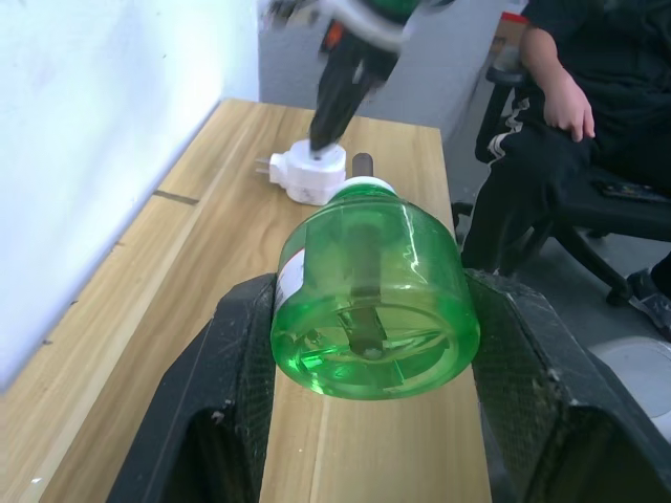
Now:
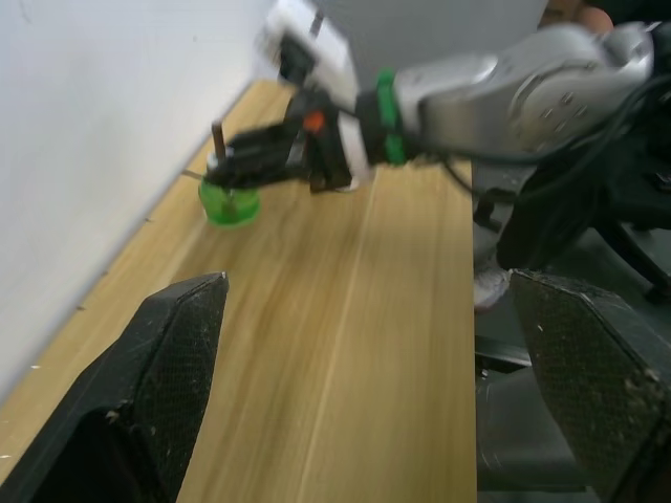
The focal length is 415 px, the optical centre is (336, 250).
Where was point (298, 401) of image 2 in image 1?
[298, 426]
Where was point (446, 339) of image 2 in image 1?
hidden
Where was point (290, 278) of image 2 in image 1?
hidden
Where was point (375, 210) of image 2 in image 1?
hidden
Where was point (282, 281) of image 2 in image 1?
hidden
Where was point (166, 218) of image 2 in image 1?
[139, 240]
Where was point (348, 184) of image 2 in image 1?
moved
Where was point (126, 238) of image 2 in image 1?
[95, 263]
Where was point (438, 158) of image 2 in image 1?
moved
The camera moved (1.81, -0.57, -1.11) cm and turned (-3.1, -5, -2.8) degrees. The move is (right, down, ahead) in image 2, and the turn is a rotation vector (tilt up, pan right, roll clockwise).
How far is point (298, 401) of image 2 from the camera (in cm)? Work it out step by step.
Match in image 1: (298, 426)
Lens distortion: small
Without the rotation = (298, 426) rotated by (3.1, 5, 2.8) degrees = (327, 398)
Shift in x = 327 - 298 = 29 px
Pixels from centre = 327 - 336 = -9 px
Depth = (focal length × move right - pixels from centre × move ahead) / shift = (415 × 1.81 - (-9) × (-1.11)) / 29 = (751.15 - 9.99) / 29 = 741.16 / 29 = 25.6 cm
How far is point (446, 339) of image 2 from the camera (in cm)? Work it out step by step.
Match in image 1: hidden, so can't triangulate
Estimated depth ≈ 29.5 cm
